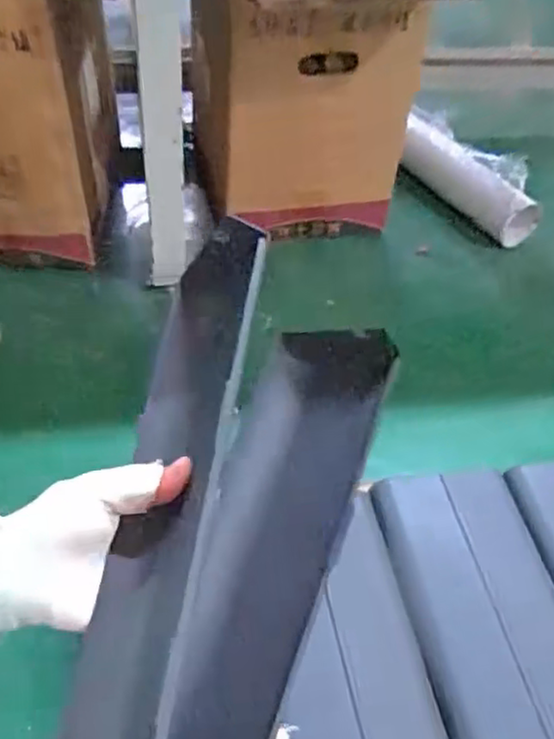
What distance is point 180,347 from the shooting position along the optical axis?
1.040 metres

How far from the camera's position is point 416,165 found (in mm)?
1344

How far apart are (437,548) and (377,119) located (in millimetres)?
736

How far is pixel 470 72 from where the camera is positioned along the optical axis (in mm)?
1509

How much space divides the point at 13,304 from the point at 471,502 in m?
0.738

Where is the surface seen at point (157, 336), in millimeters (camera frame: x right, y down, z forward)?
(-184, -42, 1051)

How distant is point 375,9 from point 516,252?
0.474m

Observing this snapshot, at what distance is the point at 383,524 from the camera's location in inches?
25.85

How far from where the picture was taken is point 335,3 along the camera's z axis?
977 millimetres

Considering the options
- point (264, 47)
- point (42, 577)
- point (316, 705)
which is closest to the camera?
point (42, 577)

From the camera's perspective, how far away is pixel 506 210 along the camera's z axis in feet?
4.067

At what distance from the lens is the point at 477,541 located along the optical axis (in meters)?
0.761

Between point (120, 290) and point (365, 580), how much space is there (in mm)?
678

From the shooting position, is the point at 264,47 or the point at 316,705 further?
the point at 264,47

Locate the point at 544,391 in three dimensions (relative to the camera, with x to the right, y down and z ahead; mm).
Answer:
(405, 41, 1060)

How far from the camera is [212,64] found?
1.357m

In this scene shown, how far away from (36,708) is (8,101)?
76.8 centimetres

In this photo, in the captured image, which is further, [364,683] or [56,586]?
[364,683]

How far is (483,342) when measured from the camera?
1.112m

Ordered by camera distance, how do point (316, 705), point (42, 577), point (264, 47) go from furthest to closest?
point (264, 47) → point (316, 705) → point (42, 577)

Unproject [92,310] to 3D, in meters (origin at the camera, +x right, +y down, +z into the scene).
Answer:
(-0.288, -0.083, 1.068)

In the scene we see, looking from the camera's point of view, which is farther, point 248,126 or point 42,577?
point 248,126

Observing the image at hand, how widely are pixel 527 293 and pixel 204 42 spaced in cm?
73.5
